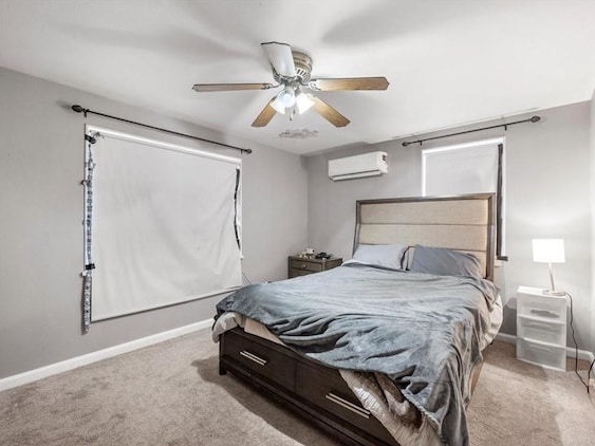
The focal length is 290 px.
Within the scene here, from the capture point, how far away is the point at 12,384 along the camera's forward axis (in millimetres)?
2204

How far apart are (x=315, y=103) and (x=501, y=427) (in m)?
2.48

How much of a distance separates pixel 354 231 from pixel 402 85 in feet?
7.61

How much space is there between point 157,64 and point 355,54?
57.9 inches

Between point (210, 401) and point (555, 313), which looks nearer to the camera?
point (210, 401)

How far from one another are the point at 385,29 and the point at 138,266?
295cm

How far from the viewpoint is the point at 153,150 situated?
3.07m

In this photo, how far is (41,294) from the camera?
2378 mm

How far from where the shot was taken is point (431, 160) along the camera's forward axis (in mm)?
3764

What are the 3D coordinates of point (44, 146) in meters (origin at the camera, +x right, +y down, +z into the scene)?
(-2.12, -0.64, 2.40)

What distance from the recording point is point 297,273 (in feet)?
14.7

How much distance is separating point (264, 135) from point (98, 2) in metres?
2.39

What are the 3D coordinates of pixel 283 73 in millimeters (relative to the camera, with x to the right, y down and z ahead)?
(-90, -976, 1891)

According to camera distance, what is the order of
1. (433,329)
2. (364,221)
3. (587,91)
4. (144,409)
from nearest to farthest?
1. (433,329)
2. (144,409)
3. (587,91)
4. (364,221)

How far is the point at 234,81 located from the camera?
238cm

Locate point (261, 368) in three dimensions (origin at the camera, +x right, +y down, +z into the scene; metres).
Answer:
(-0.25, 1.02, 2.05)

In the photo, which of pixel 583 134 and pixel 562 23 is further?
pixel 583 134

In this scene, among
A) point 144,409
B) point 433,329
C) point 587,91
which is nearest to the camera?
point 433,329

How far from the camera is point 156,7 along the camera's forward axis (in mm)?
1598

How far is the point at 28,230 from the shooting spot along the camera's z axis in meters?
2.32

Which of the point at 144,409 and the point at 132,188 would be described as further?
the point at 132,188

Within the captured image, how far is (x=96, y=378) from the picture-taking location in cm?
234

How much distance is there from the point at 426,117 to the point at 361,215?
61.8 inches
